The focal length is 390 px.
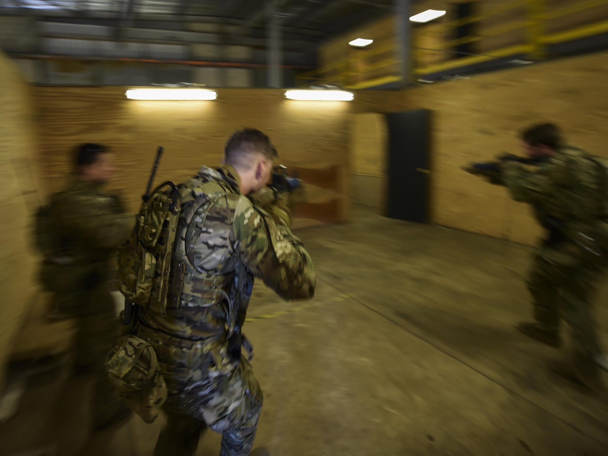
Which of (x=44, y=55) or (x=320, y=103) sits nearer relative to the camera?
(x=320, y=103)

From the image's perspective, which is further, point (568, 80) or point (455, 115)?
point (455, 115)

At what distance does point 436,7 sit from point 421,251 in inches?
262

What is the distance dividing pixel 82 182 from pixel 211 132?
3725 mm

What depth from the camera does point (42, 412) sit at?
2.29m

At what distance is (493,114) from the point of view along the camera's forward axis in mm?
5669

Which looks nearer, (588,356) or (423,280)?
(588,356)

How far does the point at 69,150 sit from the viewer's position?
4.92 metres

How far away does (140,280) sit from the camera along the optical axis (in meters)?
1.29

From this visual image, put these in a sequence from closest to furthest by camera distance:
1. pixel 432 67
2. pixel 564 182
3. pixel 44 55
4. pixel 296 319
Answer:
pixel 564 182
pixel 296 319
pixel 432 67
pixel 44 55

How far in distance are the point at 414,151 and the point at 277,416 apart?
18.8 feet

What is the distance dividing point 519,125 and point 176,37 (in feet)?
33.0

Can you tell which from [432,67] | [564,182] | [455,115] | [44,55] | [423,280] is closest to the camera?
[564,182]

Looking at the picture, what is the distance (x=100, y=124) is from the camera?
5.04 meters

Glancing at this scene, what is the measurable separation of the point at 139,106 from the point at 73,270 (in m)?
3.69

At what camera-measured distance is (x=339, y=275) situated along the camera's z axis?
4632mm

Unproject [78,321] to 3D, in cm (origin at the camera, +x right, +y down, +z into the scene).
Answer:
(-137, 57, 235)

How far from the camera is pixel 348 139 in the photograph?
22.2 ft

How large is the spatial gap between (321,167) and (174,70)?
306 inches

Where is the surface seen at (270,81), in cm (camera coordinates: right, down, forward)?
(-96, -426, 1131)

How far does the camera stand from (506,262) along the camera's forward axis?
4.85 meters

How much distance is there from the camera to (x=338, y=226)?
6.93 m

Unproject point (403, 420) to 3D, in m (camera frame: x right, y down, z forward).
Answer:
(0.56, 1.10, 2.21)
